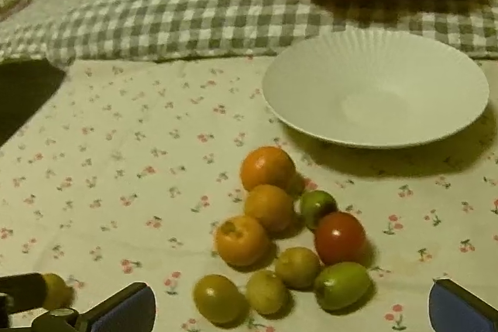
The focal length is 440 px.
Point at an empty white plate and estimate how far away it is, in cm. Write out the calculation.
Location: (375, 88)
Endpoints: (261, 86), (489, 91)
Size in pixels = √((489 − 261)² + (91 − 86)²) = 228 px
Real size ≈ 20.6 cm
Depth = focal length × real size / size in pixels = 440 × 20.6 / 228 = 39.8 cm
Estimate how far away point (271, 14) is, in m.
0.511
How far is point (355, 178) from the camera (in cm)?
34.2
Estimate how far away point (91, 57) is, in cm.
56.3
